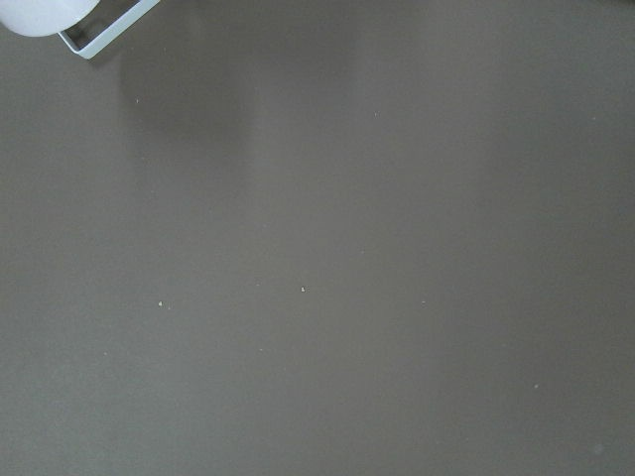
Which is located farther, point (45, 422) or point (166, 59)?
point (45, 422)

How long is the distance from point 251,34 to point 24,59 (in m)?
0.168

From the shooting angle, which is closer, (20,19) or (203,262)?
(20,19)

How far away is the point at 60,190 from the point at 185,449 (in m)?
0.221

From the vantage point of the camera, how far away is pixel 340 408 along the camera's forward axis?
0.358 meters

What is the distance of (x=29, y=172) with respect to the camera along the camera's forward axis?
1.126 feet

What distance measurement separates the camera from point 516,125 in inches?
13.28

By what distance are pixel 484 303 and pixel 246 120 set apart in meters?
0.225

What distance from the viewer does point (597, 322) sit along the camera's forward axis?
1.150ft

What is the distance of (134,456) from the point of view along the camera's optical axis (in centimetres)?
36.2

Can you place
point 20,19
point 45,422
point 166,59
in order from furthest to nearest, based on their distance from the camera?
point 45,422 > point 166,59 > point 20,19

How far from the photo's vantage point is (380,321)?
352mm

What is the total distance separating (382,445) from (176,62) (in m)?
0.329

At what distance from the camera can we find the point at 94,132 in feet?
1.117

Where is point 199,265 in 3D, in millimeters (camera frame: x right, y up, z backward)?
(-89, -18, -349)

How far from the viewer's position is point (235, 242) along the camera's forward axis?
347 millimetres

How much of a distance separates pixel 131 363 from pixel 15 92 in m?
0.219

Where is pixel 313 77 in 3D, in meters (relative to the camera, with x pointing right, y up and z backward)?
(-0.004, 0.118, -0.335)

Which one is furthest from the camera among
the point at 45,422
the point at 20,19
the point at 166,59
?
the point at 45,422

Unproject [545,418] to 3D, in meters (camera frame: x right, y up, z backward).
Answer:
(0.177, -0.139, -0.358)

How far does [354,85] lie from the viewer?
33.6 centimetres

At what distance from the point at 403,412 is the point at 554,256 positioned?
165 millimetres

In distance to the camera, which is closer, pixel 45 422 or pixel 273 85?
pixel 273 85
